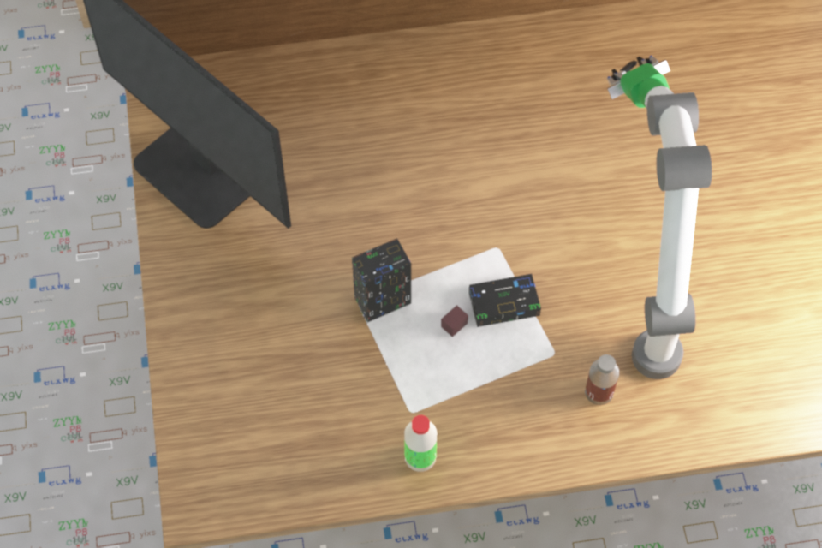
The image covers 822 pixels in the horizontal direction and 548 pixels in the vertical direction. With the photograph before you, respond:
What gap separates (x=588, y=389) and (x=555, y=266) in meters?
0.27

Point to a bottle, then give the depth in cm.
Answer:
(602, 380), 269.2 cm

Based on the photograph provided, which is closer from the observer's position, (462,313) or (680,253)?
(680,253)

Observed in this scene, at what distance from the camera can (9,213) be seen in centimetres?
381.9

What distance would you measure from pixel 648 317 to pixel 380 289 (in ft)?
1.53

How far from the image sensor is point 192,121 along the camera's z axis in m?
2.83

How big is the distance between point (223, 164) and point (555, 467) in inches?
31.69

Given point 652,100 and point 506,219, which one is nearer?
point 652,100

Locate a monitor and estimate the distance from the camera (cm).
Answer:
[200,119], 278.5 cm

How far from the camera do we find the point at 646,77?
8.986ft

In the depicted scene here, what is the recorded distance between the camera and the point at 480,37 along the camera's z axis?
10.337 ft

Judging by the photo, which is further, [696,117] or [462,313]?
[462,313]

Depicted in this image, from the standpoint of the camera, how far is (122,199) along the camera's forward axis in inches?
151.08

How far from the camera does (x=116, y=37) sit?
2.82 metres

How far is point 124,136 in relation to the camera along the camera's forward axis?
12.876 feet

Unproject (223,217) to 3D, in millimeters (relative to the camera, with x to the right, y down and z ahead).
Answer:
(-350, -106, 2944)

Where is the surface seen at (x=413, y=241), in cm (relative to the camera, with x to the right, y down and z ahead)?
(0.4, -6.1, 292.9)

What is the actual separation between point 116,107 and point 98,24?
1138 millimetres

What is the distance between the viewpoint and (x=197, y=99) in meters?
2.73
